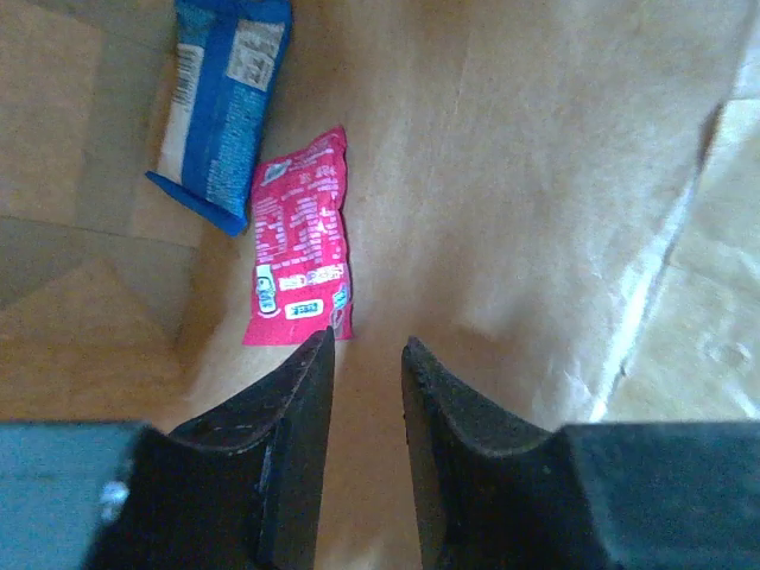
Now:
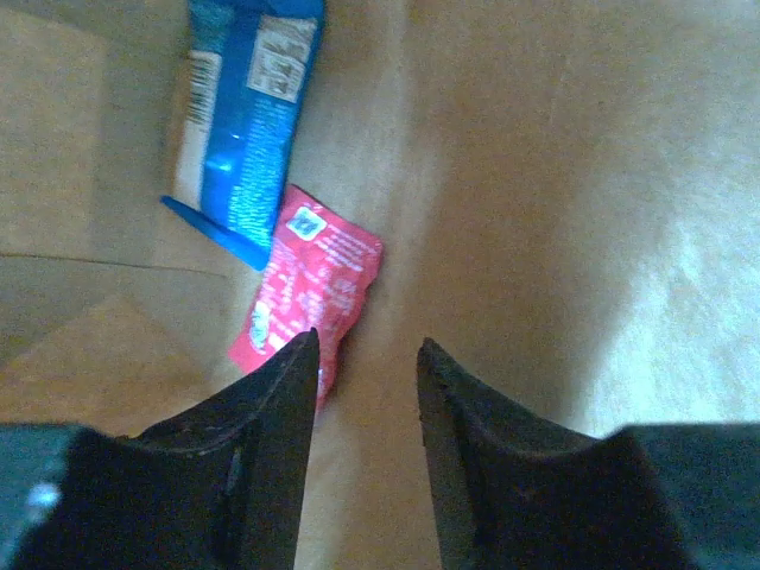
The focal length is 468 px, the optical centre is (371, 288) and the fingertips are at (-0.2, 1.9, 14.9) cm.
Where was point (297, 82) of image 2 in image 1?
[268, 74]
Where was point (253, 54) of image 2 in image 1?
[231, 48]
